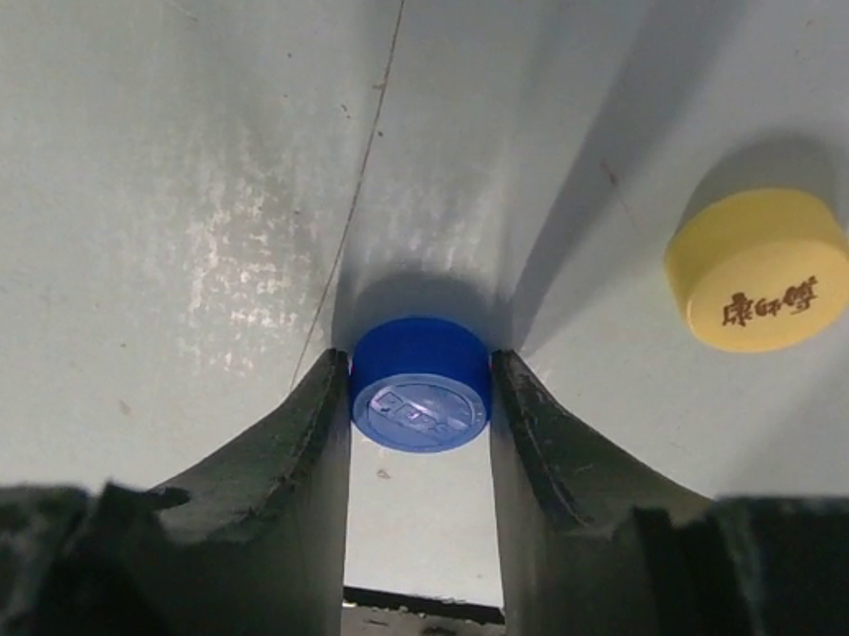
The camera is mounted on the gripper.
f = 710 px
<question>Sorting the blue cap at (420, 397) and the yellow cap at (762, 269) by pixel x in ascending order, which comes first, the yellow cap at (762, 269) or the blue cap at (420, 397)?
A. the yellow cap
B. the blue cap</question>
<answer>B</answer>
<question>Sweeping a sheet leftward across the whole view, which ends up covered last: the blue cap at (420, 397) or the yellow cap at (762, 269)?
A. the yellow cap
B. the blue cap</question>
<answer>B</answer>
